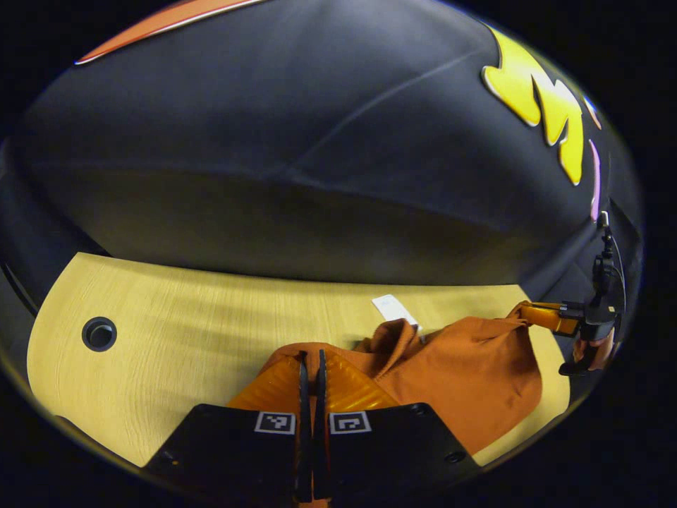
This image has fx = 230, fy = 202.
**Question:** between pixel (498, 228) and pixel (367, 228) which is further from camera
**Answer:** Pixel (498, 228)

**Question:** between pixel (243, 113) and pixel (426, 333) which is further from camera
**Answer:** Pixel (426, 333)

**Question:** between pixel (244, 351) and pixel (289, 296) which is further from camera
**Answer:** Pixel (289, 296)

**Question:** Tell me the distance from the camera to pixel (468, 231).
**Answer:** 12 inches

